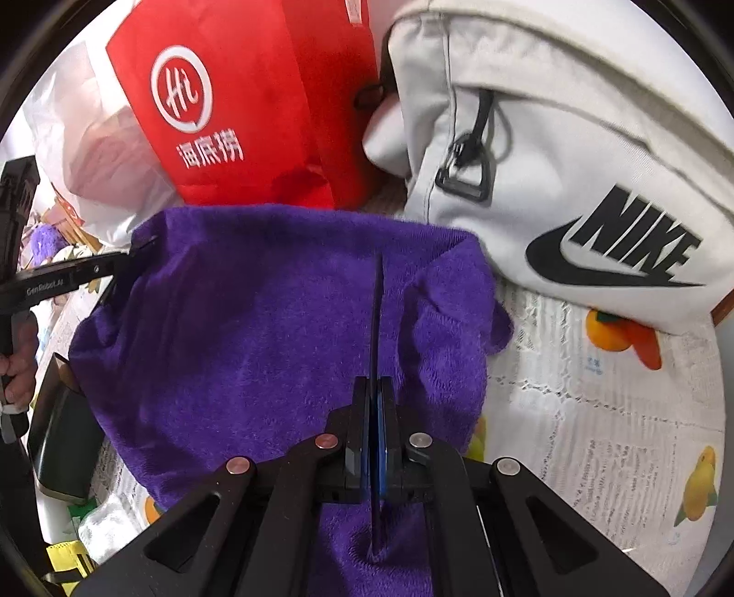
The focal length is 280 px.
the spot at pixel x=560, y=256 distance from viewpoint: 13.3 cm
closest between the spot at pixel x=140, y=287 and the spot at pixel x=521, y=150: The spot at pixel x=521, y=150
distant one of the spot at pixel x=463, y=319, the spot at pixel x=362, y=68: The spot at pixel x=362, y=68
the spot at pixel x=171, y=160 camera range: 20.8 cm
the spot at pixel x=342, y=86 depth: 15.3 cm
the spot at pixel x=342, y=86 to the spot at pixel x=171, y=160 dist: 19.7 cm
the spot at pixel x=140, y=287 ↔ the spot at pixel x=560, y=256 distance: 36.0 cm
